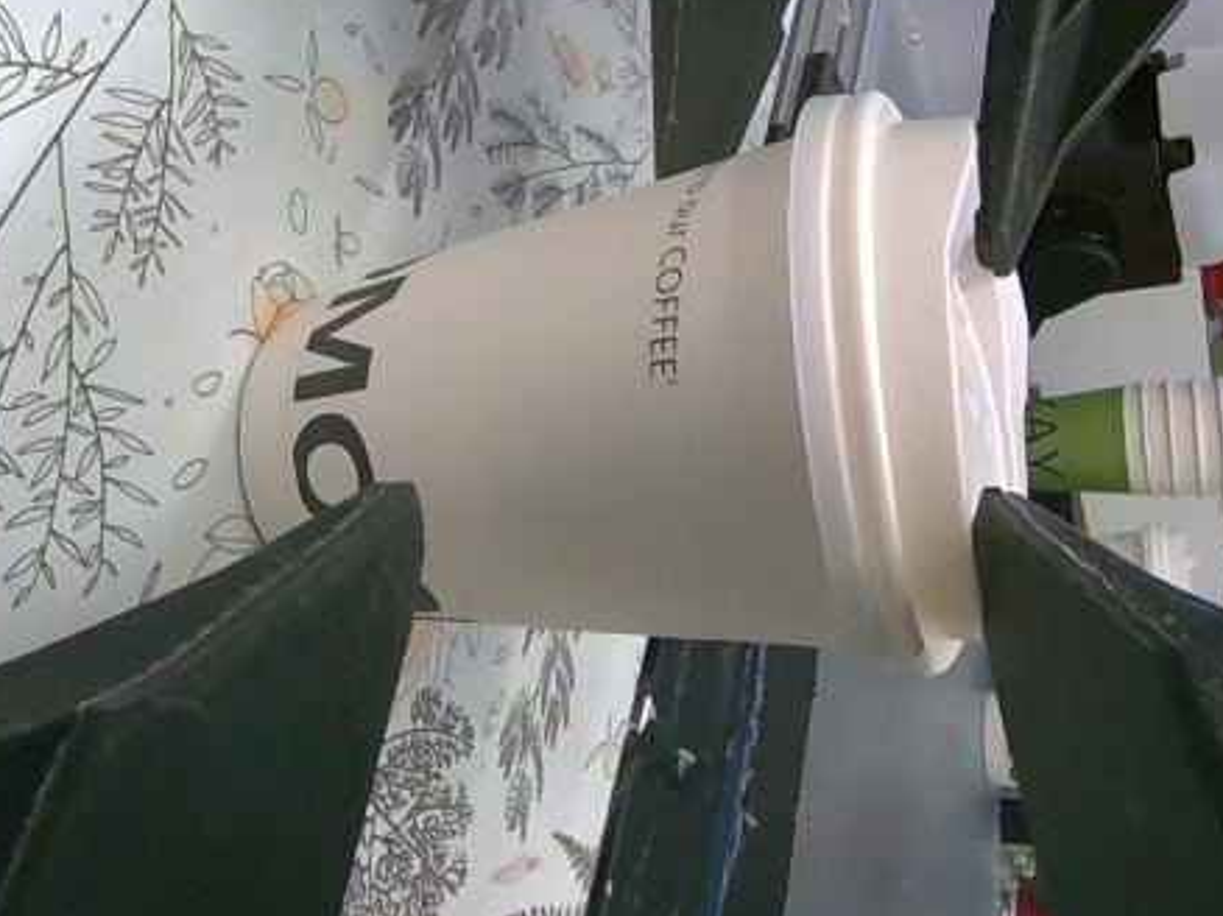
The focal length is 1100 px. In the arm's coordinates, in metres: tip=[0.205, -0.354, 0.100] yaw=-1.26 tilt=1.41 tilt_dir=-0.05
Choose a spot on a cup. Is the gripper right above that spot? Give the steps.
Cup: at (643, 423)
Where the gripper would land: (615, 514)
Error right in the picture ≈ -0.011 m (measured in the arm's xy plane; from this camera angle, the point appears right of the landing spot)
Error up in the picture ≈ 0.010 m
Picture right, in the arm's axes = (cos(yaw), sin(yaw)) = (cos(-1.26), sin(-1.26)) = (0.306, -0.952)
Picture up, in the arm's axes = (-sin(yaw), cos(yaw)) = (0.952, 0.306)
Move = error right × picture right + error up × picture up = -0.011 × (0.306, -0.952) + 0.010 × (0.952, 0.306) = (0.006, 0.014) m
Goal = tip + move = (0.205, -0.354) + (0.006, 0.014) = (0.211, -0.340) m
Length of the move = √(0.006² + 0.014²) = 0.015 m
Lined up (within 0.02 m)? 0.015 < 0.02, so yes
